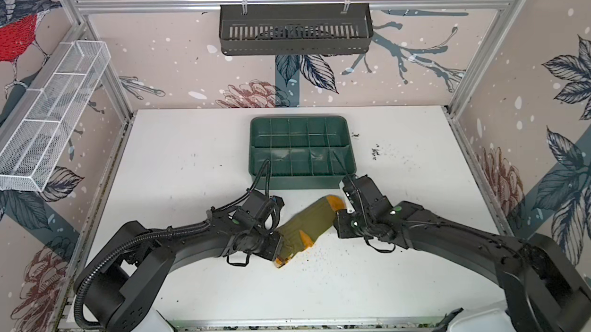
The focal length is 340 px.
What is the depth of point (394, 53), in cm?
110.3
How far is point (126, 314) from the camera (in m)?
0.44
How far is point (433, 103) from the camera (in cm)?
124.8
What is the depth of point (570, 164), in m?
0.77
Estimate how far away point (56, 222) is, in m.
0.88
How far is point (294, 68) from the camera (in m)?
1.15
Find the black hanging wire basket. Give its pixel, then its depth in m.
(246, 29), 0.952 m
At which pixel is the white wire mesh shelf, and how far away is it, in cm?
(44, 115), 78.7 cm
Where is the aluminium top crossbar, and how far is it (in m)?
(85, 4), 0.938 m
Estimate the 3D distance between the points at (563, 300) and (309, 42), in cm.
84.1
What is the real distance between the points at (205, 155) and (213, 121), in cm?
18.7
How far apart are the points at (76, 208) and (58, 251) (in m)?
0.13
